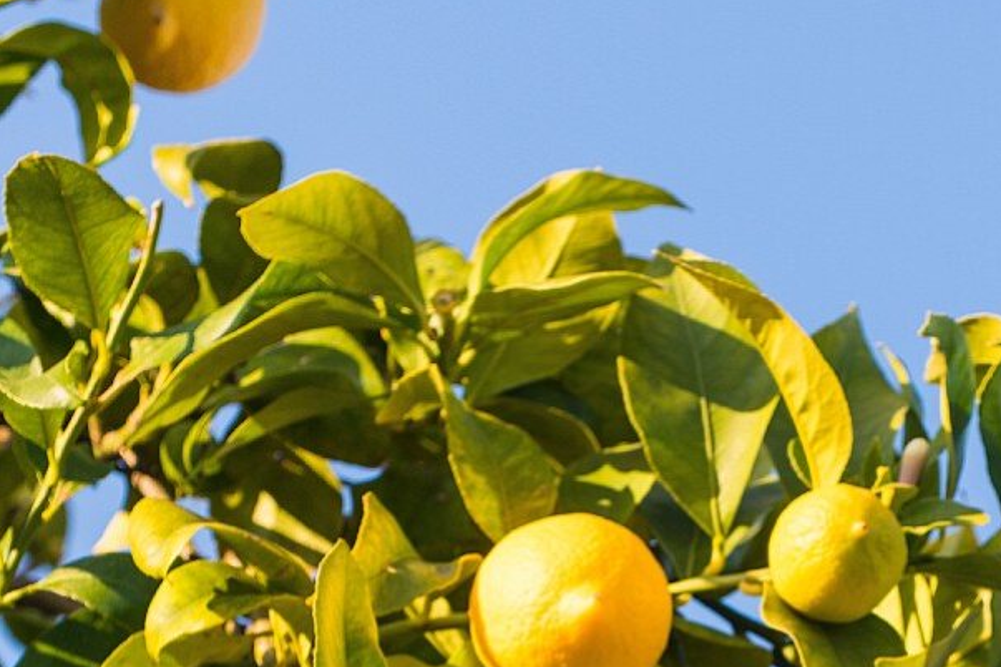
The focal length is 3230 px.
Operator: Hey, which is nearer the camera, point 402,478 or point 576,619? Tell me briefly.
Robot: The nearer one is point 576,619.
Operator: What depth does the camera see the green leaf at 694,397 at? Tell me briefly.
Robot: Close to 122 centimetres.
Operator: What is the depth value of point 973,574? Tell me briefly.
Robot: It's about 121 centimetres away.
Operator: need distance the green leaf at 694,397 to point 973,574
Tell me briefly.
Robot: Roughly 12 centimetres.
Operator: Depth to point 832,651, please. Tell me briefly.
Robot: That's 115 centimetres.
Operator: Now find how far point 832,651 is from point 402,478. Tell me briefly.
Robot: ~25 centimetres
